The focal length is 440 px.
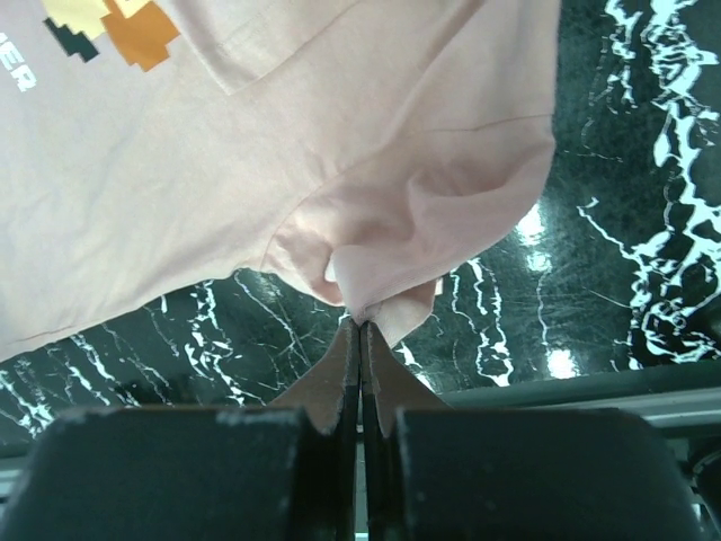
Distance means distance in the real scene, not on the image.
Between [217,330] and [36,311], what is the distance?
17.8 cm

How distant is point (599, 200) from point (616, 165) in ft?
0.065

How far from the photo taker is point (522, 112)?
0.221m

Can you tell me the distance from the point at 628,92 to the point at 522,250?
0.096 m

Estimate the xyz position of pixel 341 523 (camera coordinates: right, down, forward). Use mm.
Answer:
(-4, 40, 70)

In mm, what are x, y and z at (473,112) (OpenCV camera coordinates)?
(56, -83, 225)

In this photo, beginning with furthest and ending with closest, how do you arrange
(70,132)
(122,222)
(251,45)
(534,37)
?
(122,222) > (70,132) > (251,45) > (534,37)

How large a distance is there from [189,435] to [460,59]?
226 millimetres

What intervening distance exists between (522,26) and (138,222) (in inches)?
10.68

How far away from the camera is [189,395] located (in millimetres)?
396

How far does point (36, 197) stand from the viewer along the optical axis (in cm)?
32.3

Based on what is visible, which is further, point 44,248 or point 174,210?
point 44,248

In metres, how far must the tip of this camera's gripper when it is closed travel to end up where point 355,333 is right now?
0.013

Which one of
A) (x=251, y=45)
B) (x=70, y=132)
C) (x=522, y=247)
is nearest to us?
(x=251, y=45)

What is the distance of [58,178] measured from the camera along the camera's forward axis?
1.017 ft

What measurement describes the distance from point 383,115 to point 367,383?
0.185 metres

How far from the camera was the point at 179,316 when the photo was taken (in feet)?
1.152

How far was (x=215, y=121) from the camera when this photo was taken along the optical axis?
264 mm

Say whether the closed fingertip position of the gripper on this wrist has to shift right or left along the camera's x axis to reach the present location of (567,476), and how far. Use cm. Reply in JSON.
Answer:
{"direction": "right", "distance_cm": 1.6}

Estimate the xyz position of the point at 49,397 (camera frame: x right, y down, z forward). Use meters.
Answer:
(-0.323, 0.125, 0.446)

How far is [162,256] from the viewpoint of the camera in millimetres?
322

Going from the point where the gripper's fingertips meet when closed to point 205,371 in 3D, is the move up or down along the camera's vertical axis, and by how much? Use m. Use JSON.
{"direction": "down", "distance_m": 0.063}

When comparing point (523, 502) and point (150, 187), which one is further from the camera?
point (150, 187)

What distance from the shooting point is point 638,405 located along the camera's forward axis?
0.309 metres

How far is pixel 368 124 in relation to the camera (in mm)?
246

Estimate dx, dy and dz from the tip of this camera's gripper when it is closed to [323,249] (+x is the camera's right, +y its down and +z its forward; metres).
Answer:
(-0.024, -0.036, 0.131)

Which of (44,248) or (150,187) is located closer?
(150,187)
